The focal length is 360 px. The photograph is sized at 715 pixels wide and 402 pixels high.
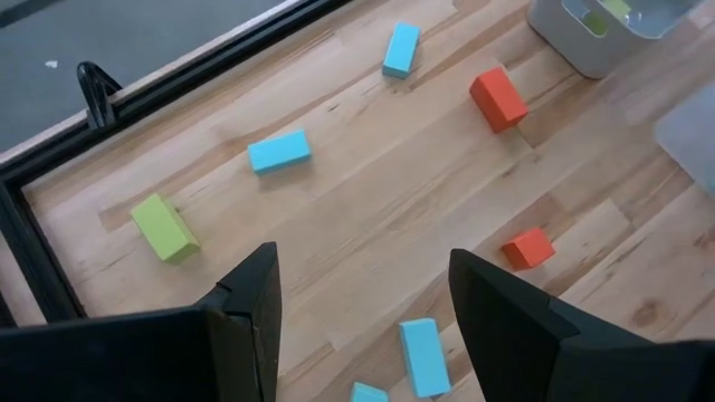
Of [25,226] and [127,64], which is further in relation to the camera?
[127,64]

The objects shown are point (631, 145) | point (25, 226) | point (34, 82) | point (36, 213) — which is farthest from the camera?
point (34, 82)

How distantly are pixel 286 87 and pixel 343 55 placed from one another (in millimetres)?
78

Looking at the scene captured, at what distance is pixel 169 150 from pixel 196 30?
131.6 centimetres

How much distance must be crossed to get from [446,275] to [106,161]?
1.215ft

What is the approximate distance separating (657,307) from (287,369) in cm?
37.1

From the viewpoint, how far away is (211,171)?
1.239 feet

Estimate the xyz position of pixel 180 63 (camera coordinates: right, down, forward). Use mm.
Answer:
(-197, -155, 394)

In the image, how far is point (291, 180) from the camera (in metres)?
0.379

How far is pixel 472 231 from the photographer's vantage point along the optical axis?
1.225 feet

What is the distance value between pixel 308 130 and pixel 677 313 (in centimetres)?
42.3

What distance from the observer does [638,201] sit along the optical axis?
390 millimetres

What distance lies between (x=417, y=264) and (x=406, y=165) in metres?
0.105

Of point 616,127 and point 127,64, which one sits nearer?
point 616,127

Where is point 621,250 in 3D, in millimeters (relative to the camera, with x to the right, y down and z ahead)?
(274, 49, 375)

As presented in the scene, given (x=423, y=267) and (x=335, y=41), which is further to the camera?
(x=335, y=41)

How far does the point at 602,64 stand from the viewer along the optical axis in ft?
1.308

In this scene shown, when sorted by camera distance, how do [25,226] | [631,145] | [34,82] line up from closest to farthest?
1. [25,226]
2. [631,145]
3. [34,82]

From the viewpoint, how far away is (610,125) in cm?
41.3

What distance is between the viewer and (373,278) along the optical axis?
35.7 centimetres

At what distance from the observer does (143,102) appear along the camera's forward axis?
1.236 ft

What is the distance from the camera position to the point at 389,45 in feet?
1.396

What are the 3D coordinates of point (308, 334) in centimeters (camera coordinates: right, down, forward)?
(-4.8, 12.3, 34.0)
